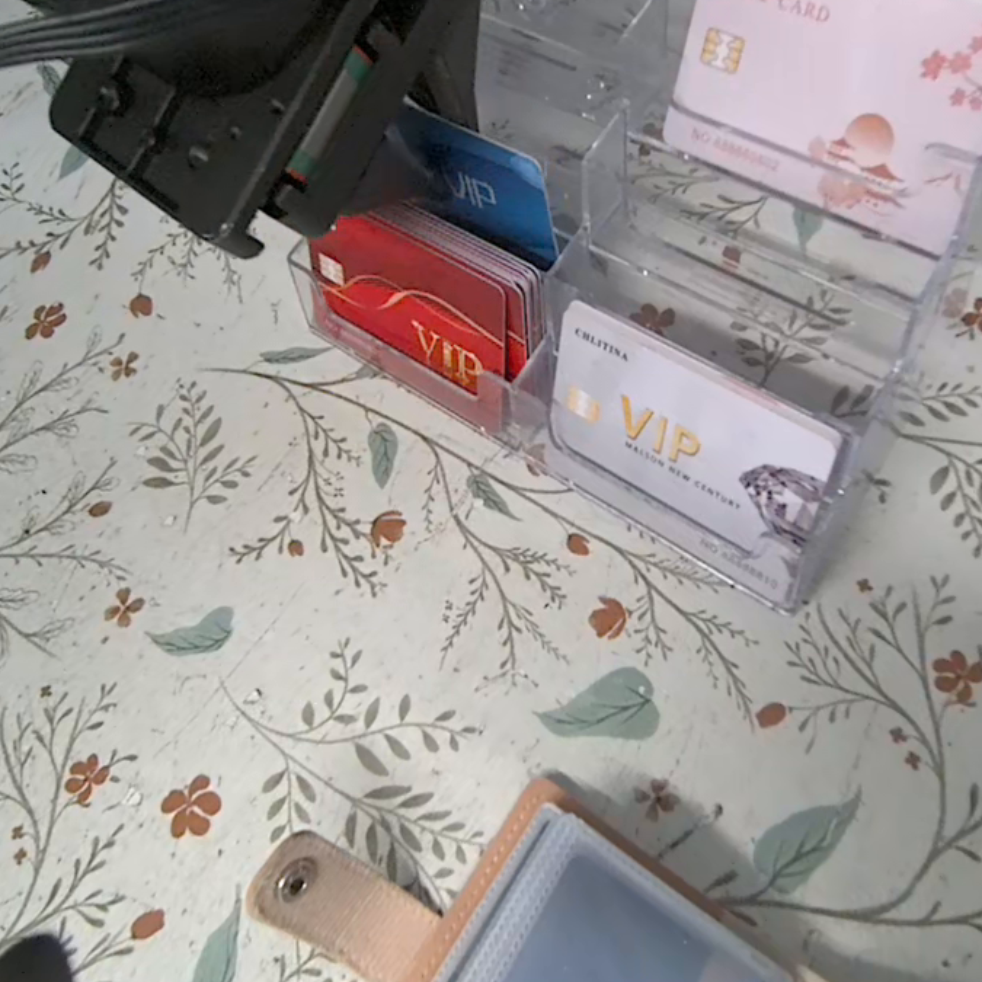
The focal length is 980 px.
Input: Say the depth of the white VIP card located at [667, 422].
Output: ~10.8 in
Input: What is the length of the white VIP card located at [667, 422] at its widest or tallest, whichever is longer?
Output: ~3.3 in
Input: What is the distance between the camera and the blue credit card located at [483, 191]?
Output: ~11.4 in
